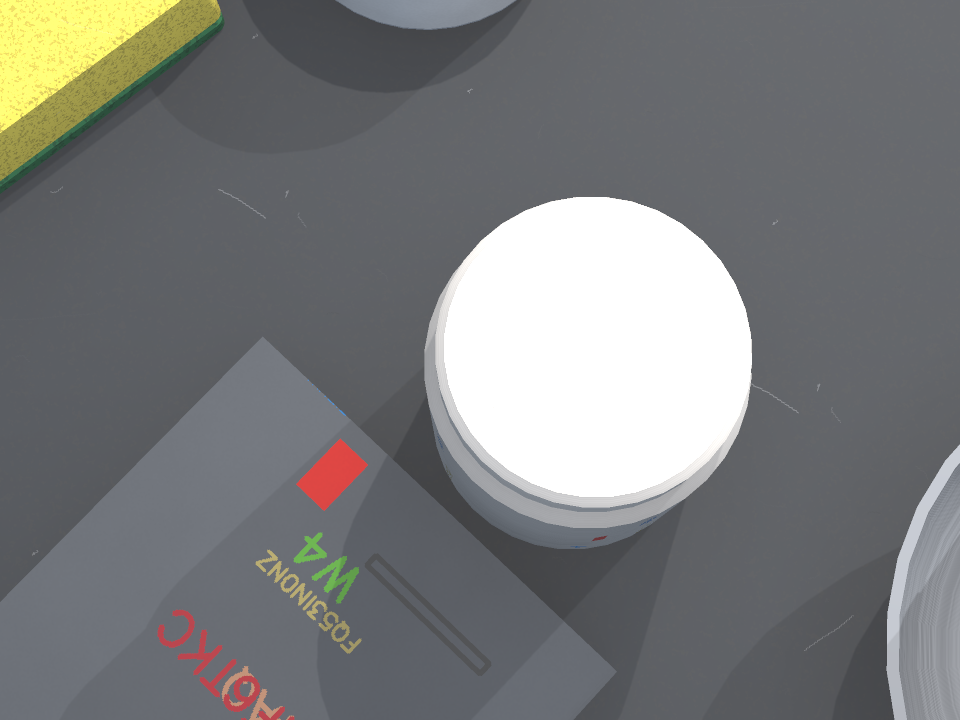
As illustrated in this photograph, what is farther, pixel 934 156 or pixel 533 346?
pixel 934 156

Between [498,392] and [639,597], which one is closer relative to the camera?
[498,392]

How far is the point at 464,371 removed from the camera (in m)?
0.335

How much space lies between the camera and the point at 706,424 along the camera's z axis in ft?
1.092

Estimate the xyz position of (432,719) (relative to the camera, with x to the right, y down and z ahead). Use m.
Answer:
(-0.012, 0.092, 0.397)

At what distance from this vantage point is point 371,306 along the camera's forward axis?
0.435 meters

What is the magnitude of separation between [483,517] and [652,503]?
0.080m

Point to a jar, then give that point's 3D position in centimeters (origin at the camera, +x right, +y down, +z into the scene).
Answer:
[586, 371], at (2.3, 0.2, 33.5)

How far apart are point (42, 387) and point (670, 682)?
190 mm

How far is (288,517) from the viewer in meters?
0.407

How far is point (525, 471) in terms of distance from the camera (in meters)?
0.331

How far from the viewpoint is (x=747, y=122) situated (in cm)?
44.6

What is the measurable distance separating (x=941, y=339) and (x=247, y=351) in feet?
0.635

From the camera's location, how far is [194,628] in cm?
40.1

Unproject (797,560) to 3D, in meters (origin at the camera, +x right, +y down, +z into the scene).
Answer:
(0.086, 0.054, 0.422)

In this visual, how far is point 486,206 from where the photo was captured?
44.1 cm

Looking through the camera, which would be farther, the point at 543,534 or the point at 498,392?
the point at 543,534

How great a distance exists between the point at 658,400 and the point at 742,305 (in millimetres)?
29
